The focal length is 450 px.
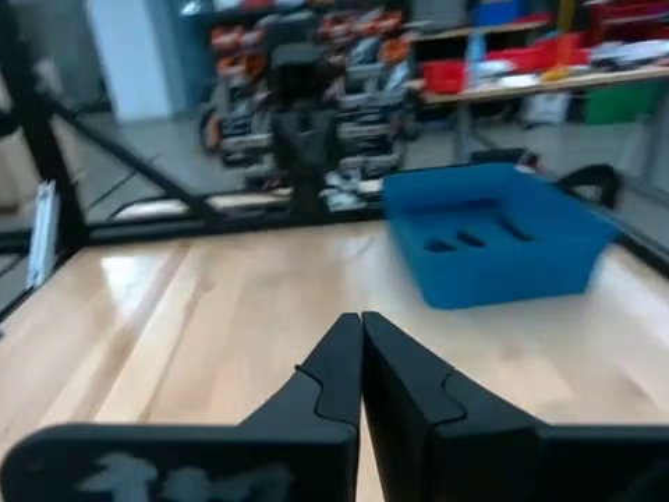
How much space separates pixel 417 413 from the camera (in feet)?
0.207

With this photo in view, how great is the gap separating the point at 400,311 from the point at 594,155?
335.3 centimetres

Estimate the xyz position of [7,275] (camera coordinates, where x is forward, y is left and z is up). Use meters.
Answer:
(0.602, 0.453, -0.034)

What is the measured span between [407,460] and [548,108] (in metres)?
4.507

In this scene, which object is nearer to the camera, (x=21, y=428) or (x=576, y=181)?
(x=21, y=428)

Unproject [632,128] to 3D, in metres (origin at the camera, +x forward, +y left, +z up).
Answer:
(3.705, -2.374, 0.975)

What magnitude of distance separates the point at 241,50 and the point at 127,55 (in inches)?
138.32

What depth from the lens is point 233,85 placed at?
2.200 m

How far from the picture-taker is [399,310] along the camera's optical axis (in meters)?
0.452

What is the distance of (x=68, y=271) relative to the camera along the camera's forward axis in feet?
1.968

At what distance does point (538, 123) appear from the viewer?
4139 mm

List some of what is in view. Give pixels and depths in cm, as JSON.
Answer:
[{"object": "pens", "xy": [467, 233], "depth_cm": 58.5}]

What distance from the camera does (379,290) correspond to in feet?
1.607

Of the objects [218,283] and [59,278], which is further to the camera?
[59,278]

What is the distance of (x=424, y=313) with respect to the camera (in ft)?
1.461

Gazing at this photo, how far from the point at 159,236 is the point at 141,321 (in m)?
0.221

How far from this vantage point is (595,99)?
147.75 inches
